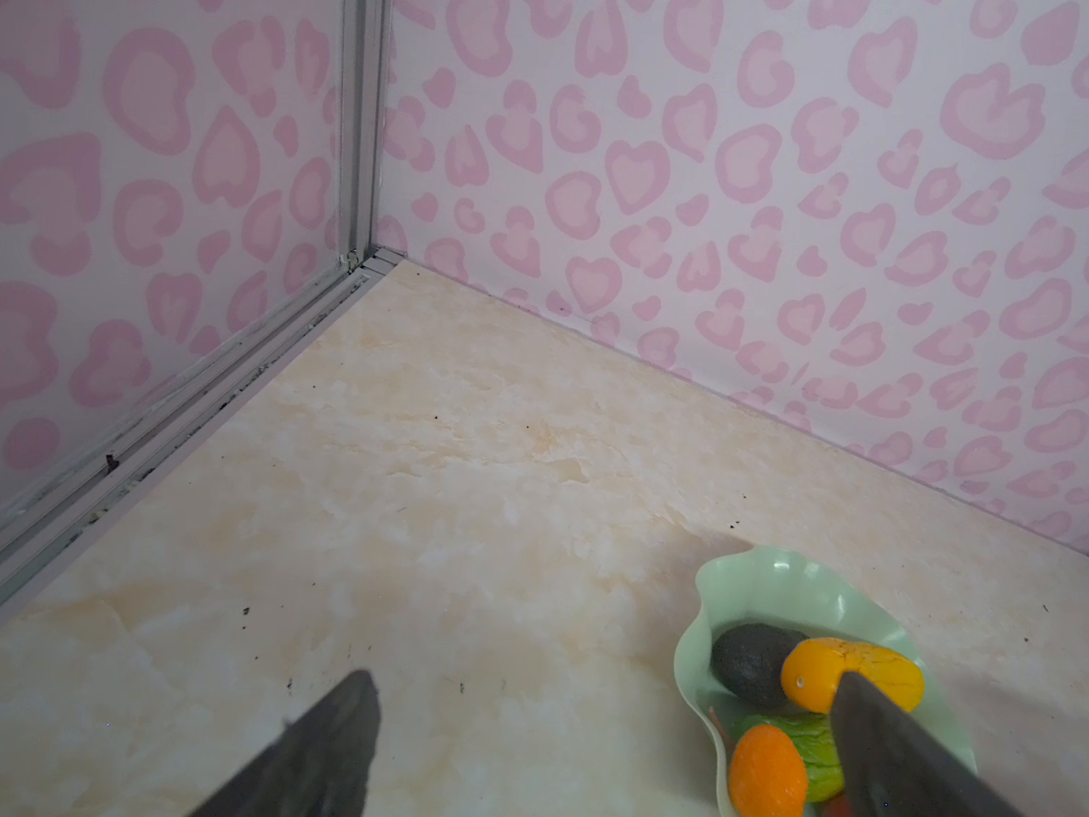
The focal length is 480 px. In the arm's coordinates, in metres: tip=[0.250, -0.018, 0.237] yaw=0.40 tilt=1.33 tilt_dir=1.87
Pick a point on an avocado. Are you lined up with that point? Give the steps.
Avocado: at (753, 649)
Spot straight below the gripper: below the image
Gap right in the image ≈ 0.191 m
Gap up in the image ≈ 0.119 m
Image right, in the arm's axes = (cos(yaw), sin(yaw)) = (cos(0.40), sin(0.40)) = (0.921, 0.389)
Image up, in the arm's axes = (-sin(yaw), cos(yaw)) = (-0.389, 0.921)
Move = gap right × image right + gap up × image up = 0.191 × (0.921, 0.389) + 0.119 × (-0.389, 0.921) = (0.130, 0.184) m
Goal = tip + move = (0.250, -0.018) + (0.130, 0.184) = (0.380, 0.166) m
Length of the move = √(0.130² + 0.184²) = 0.225 m
Lined up (within 0.02 m)? 0.225 ≥ 0.02, so no
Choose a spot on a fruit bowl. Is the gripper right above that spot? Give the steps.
Fruit bowl: at (767, 584)
Spot straight below the gripper: below the image
Gap right in the image ≈ 0.219 m
Gap up in the image ≈ 0.172 m
Image right, in the arm's axes = (cos(yaw), sin(yaw)) = (cos(0.40), sin(0.40)) = (0.921, 0.389)
Image up, in the arm's axes = (-sin(yaw), cos(yaw)) = (-0.389, 0.921)
Move = gap right × image right + gap up × image up = 0.219 × (0.921, 0.389) + 0.172 × (-0.389, 0.921) = (0.135, 0.244) m
Goal = tip + move = (0.250, -0.018) + (0.135, 0.244) = (0.385, 0.226) m
Length of the move = √(0.135² + 0.244²) = 0.279 m
Lined up (within 0.02 m)? 0.279 ≥ 0.02, so no
